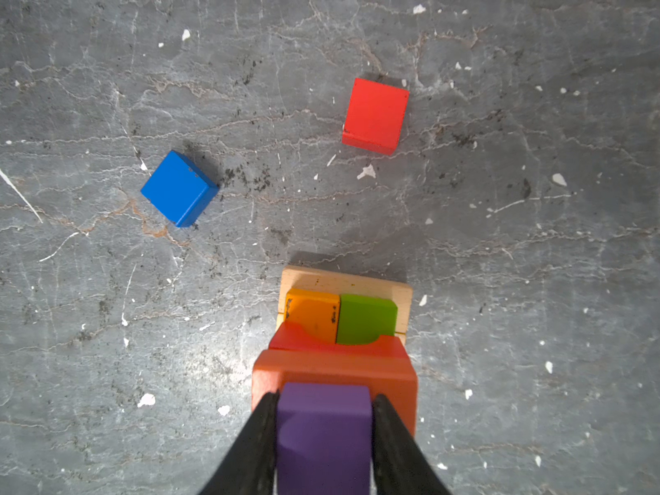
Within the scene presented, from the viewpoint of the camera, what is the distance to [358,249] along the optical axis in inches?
6.69

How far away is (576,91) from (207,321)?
0.25 meters

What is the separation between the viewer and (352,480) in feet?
0.27

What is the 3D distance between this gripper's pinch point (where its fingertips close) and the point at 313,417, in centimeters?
1.1

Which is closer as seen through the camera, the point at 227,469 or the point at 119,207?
the point at 227,469

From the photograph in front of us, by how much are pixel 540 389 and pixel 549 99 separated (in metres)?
0.16

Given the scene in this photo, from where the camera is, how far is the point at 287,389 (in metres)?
0.09

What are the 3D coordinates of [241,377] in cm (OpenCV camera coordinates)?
(-5.7, 7.8, 17.7)

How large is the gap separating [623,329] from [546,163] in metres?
0.10

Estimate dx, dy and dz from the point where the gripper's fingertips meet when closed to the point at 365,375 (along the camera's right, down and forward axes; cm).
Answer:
(1.6, -0.8, 0.5)

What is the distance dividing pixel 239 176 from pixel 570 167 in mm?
195

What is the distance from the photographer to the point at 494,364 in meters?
0.17

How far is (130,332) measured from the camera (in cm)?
17.8

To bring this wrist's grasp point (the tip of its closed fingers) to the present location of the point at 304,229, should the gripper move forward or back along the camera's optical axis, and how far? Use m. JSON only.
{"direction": "forward", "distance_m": 0.076}

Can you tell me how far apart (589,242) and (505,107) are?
0.09 meters

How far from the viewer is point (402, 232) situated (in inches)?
6.63

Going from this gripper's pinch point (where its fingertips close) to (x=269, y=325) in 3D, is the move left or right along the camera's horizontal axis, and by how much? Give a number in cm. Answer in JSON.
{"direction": "left", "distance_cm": 3.6}

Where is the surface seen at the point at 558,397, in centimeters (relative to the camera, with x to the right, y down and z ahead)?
(13.9, 8.6, 17.2)

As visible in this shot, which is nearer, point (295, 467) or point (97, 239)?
point (295, 467)

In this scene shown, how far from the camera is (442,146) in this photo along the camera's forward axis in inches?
6.48

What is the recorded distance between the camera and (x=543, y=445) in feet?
0.57

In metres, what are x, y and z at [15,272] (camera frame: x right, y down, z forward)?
(-0.207, 0.015, 0.178)

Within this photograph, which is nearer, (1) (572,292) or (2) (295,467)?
(2) (295,467)

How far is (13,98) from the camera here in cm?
17.0

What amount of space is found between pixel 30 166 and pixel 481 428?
0.32 m
